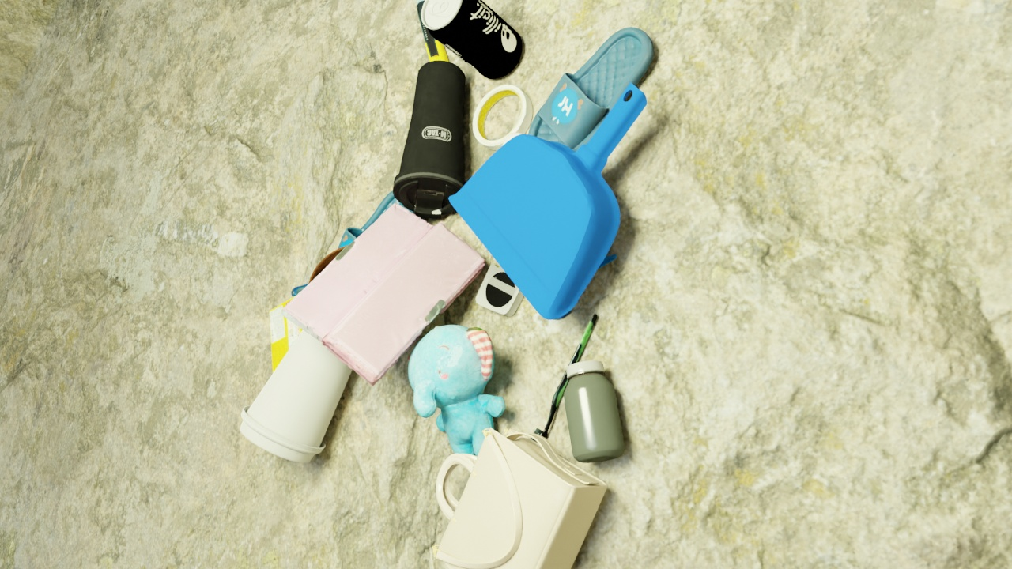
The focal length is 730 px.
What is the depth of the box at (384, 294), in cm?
96.7
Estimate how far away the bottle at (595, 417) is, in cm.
82.6
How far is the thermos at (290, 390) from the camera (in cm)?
108.1
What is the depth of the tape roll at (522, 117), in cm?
104.2
